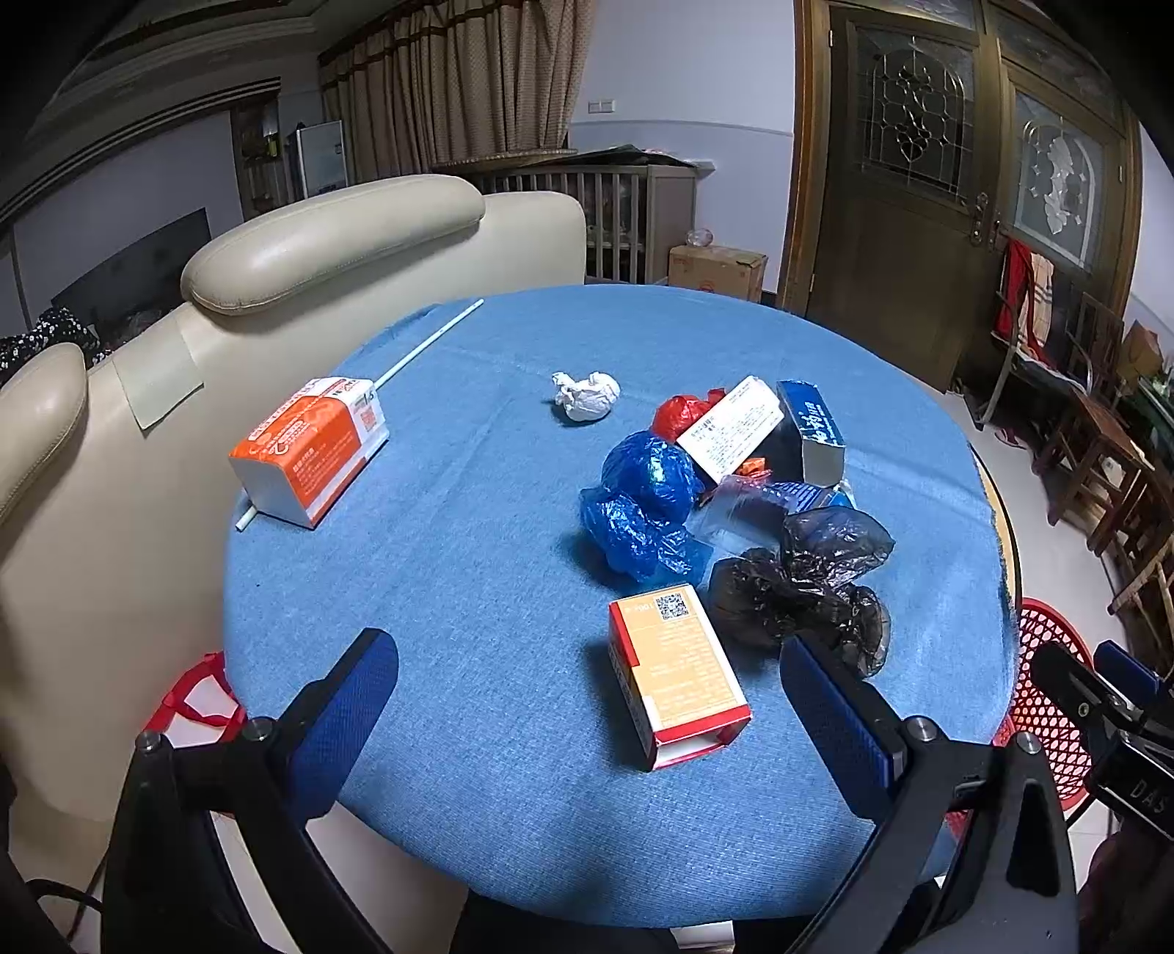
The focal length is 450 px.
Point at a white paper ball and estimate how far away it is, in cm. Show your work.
Pixel: (585, 395)
Edges: (553, 398), (619, 396)
Apparent size = sqrt((619 - 553)**2 + (398 - 396)**2) = 66 px
True size ~ 6.5 cm
Distance = focal length * true size / apparent size = 450 * 6.5 / 66 = 44.3 cm
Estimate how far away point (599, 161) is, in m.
1.683
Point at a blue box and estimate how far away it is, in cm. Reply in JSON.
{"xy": [815, 430], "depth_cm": 32.9}
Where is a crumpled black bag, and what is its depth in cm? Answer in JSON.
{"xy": [808, 580], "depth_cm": 21.6}
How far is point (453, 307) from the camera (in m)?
0.705
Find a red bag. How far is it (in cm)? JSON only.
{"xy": [679, 413], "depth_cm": 35.2}
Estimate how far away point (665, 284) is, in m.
2.174
